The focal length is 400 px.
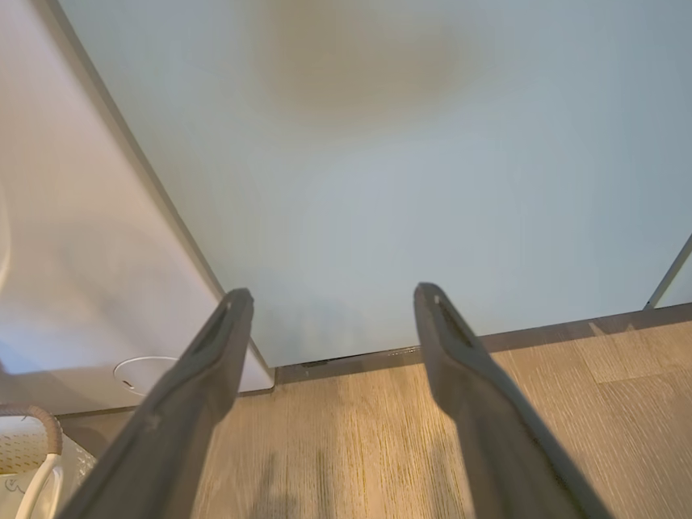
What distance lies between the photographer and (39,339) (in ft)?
1.19

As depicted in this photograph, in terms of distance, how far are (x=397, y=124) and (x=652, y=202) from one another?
221 mm

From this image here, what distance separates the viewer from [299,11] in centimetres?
18.7

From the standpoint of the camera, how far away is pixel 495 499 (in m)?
0.07

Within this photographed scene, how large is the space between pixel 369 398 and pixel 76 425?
1.248ft

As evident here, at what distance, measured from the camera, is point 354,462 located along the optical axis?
1.451ft

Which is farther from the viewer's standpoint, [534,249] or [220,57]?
[534,249]

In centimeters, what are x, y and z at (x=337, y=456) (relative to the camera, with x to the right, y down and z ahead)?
(-0.9, 22.0, 44.9)

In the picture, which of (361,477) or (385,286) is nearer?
(385,286)

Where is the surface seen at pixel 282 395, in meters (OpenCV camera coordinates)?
(-0.081, 0.172, 0.504)

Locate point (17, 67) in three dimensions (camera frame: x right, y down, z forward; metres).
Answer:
(-0.168, -0.098, 0.189)

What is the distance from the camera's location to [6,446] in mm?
403

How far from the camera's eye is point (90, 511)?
5.5 centimetres

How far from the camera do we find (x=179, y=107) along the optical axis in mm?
215

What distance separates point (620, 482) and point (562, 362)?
13.3 centimetres

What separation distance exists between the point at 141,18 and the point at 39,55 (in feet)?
0.19

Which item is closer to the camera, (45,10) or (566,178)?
(45,10)

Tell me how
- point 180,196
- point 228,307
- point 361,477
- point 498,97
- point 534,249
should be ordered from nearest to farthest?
1. point 228,307
2. point 498,97
3. point 180,196
4. point 534,249
5. point 361,477

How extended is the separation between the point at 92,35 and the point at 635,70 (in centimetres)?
29.5

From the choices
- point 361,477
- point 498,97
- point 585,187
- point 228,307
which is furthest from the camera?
point 361,477

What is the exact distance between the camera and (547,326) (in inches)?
17.16

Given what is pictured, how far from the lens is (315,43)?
0.651ft

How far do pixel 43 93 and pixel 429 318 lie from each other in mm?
233
